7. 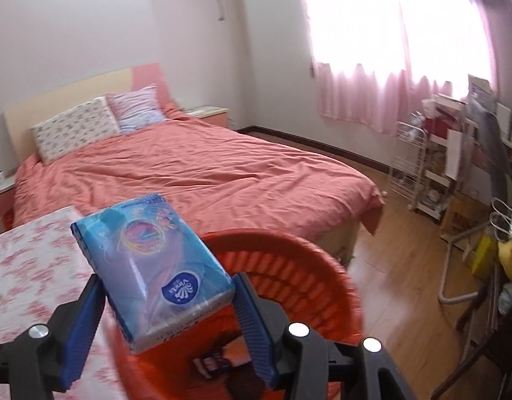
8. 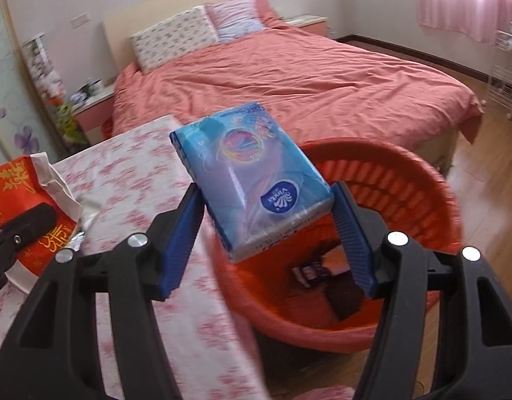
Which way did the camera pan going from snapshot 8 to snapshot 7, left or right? right
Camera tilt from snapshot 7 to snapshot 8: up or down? down
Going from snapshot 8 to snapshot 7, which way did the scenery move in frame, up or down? down
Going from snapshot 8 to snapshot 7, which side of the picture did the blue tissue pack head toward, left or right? left
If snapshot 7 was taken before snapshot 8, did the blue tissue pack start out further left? yes
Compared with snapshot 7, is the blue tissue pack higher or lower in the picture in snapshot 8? higher
